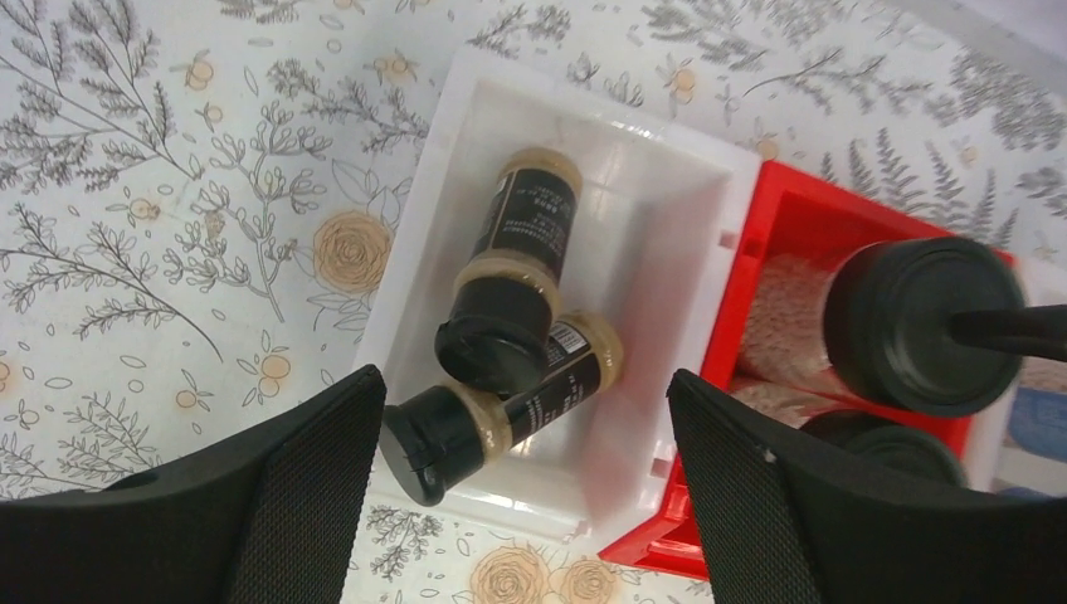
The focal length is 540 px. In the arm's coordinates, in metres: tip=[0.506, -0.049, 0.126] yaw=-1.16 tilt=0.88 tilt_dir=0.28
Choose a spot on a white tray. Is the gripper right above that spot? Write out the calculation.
White tray: pixel (575, 485)
Going straight down, the gripper lands at: (514, 362)
Error right in the image ~ 0.038 m
Error up in the image ~ -0.068 m
Image right, in the arm's axes = (cos(yaw), sin(yaw)) = (cos(-1.16), sin(-1.16)) = (0.399, -0.917)
Image up, in the arm's axes = (-sin(yaw), cos(yaw)) = (0.917, 0.399)
Move = error right * image right + error up * image up = 0.038 * (0.399, -0.917) + (-0.068) * (0.917, 0.399) = (-0.047, -0.062) m
Target = tip + move = (0.506, -0.049) + (-0.047, -0.062) = (0.459, -0.111) m
Distance to move = sqrt((-0.047)**2 + (-0.062)**2) = 0.078 m
Lined up (within 0.02 m)? 0.078 >= 0.02, so no
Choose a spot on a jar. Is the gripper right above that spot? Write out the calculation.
Jar: pixel (491, 339)
Going straight down, the gripper lands at: (514, 362)
Error right in the image ~ -0.008 m
Error up in the image ~ 0.008 m
Image right, in the arm's axes = (cos(yaw), sin(yaw)) = (cos(-1.16), sin(-1.16)) = (0.399, -0.917)
Image up, in the arm's axes = (-sin(yaw), cos(yaw)) = (0.917, 0.399)
Move = error right * image right + error up * image up = -0.008 * (0.399, -0.917) + 0.008 * (0.917, 0.399) = (0.004, 0.011) m
Target = tip + move = (0.506, -0.049) + (0.004, 0.011) = (0.510, -0.038) m
Distance to move = sqrt(0.004**2 + 0.011**2) = 0.012 m
Lined up (within 0.02 m)? 0.012 < 0.02, so yes
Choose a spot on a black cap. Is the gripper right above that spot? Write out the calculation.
Black cap: pixel (909, 282)
Going straight down, the gripper lands at: (514, 362)
Error right in the image ~ 0.127 m
Error up in the image ~ 0.026 m
Image right, in the arm's axes = (cos(yaw), sin(yaw)) = (cos(-1.16), sin(-1.16)) = (0.399, -0.917)
Image up, in the arm's axes = (-sin(yaw), cos(yaw)) = (0.917, 0.399)
Move = error right * image right + error up * image up = 0.127 * (0.399, -0.917) + 0.026 * (0.917, 0.399) = (0.075, -0.106) m
Target = tip + move = (0.506, -0.049) + (0.075, -0.106) = (0.581, -0.155) m
Distance to move = sqrt(0.075**2 + (-0.106)**2) = 0.130 m
Lined up (within 0.02 m)? 0.130 >= 0.02, so no
